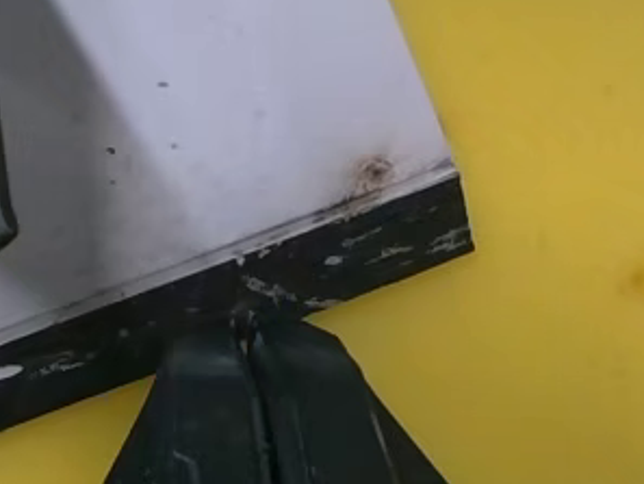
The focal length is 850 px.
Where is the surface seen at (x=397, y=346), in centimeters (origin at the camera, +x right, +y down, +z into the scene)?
(0.9, 1.3, 10.6)

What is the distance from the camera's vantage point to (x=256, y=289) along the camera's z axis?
101 mm

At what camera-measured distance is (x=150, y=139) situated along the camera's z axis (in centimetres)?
9.8

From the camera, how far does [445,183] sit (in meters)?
0.106

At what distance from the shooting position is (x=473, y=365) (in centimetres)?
10.7

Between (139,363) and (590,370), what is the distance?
5.4 cm

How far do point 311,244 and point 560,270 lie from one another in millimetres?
33

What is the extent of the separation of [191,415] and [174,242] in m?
0.028

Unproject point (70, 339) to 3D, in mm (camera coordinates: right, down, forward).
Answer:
(-29, 11, 96)

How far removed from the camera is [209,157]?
0.324 feet

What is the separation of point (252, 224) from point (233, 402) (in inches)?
1.06

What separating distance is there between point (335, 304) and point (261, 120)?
2.4 cm

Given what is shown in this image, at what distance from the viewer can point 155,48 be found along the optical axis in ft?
0.325

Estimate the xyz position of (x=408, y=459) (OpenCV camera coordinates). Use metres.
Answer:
(0.007, 0.019, 0.075)

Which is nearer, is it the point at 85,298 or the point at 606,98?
the point at 85,298

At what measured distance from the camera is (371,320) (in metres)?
0.106

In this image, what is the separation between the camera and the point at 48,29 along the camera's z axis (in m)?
0.097

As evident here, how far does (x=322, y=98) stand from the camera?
10.3 cm
